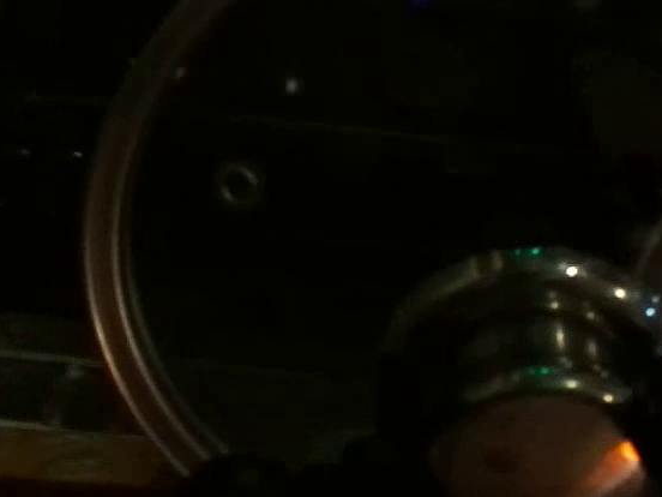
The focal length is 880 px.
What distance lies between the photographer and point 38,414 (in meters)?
0.467

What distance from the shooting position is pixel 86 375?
488 millimetres

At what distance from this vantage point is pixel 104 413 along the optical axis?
0.470m

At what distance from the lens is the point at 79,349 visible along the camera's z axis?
0.497 m

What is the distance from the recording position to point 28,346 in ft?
1.633

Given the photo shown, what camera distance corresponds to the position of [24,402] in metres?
0.473

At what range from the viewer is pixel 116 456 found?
450 mm
